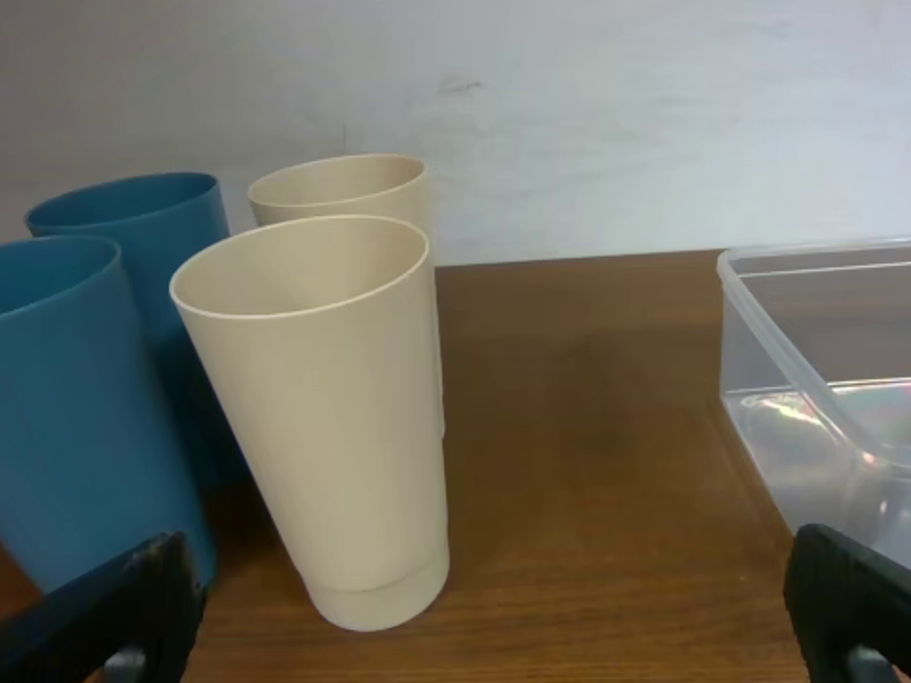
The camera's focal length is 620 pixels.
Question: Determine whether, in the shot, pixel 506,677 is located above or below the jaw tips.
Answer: Below

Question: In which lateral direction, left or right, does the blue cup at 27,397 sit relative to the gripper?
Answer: Left

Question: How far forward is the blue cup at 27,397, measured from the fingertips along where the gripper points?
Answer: Around 4 in

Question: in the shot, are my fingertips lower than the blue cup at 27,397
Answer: Yes

